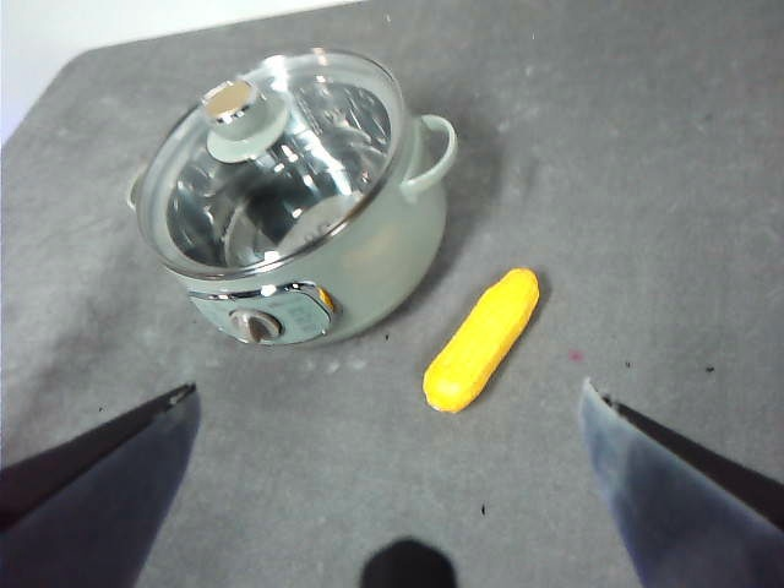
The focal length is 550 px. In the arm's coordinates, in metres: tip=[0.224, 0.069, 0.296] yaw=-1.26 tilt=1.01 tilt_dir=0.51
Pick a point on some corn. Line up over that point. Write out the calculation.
Corn: at (463, 366)
Going straight down, the gripper lands at: (532, 575)
Offset right in the image: about -0.028 m
Offset up in the image: about 0.132 m
Image right, in the arm's axes = (cos(yaw), sin(yaw)) = (cos(-1.26), sin(-1.26)) = (0.306, -0.952)
Image up, in the arm's axes = (-sin(yaw), cos(yaw)) = (0.952, 0.306)
Move = offset right * image right + offset up * image up = -0.028 * (0.306, -0.952) + 0.132 * (0.952, 0.306) = (0.117, 0.067) m
New position = tip + move = (0.224, 0.069) + (0.117, 0.067) = (0.341, 0.136) m
Length of the move = sqrt(0.117^2 + 0.067^2) = 0.135 m
Lined up already (within 0.02 m)? 0.135 >= 0.02, so no
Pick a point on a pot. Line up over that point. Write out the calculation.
Pot: at (289, 201)
Going straight down, the gripper lands at: (532, 575)
Offset right in the image: about -0.190 m
Offset up in the image: about 0.334 m
Image right, in the arm's axes = (cos(yaw), sin(yaw)) = (cos(-1.26), sin(-1.26)) = (0.306, -0.952)
Image up, in the arm's axes = (-sin(yaw), cos(yaw)) = (0.952, 0.306)
Move = offset right * image right + offset up * image up = -0.190 * (0.306, -0.952) + 0.334 * (0.952, 0.306) = (0.260, 0.283) m
New position = tip + move = (0.224, 0.069) + (0.260, 0.283) = (0.484, 0.352) m
Length of the move = sqrt(0.260^2 + 0.283^2) = 0.384 m
Lined up already (within 0.02 m)? 0.384 >= 0.02, so no
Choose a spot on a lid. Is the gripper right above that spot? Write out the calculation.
Lid: at (240, 196)
Going straight down, the gripper lands at: (532, 575)
Offset right in the image: about -0.223 m
Offset up in the image: about 0.319 m
Image right, in the arm's axes = (cos(yaw), sin(yaw)) = (cos(-1.26), sin(-1.26)) = (0.306, -0.952)
Image up, in the arm's axes = (-sin(yaw), cos(yaw)) = (0.952, 0.306)
Move = offset right * image right + offset up * image up = -0.223 * (0.306, -0.952) + 0.319 * (0.952, 0.306) = (0.235, 0.310) m
New position = tip + move = (0.224, 0.069) + (0.235, 0.310) = (0.459, 0.379) m
Length of the move = sqrt(0.235^2 + 0.310^2) = 0.389 m
Lined up (within 0.02 m)? 0.389 >= 0.02, so no
